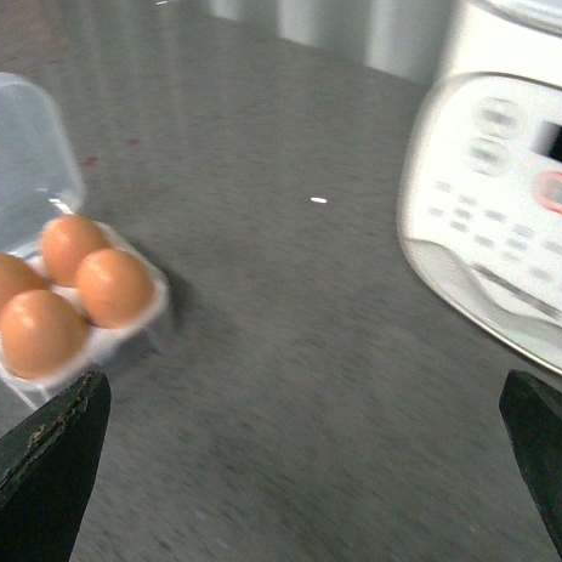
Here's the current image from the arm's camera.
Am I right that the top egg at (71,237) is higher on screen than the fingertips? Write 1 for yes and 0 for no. 1.
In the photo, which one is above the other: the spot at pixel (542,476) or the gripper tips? The gripper tips appear above the spot at pixel (542,476) in the photo.
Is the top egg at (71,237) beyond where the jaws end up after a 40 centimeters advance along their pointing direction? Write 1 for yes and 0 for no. 0
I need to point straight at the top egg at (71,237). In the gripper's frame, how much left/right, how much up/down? Aligning the claw with the top egg at (71,237) in gripper coordinates takes 118 millimeters left and 52 millimeters down.
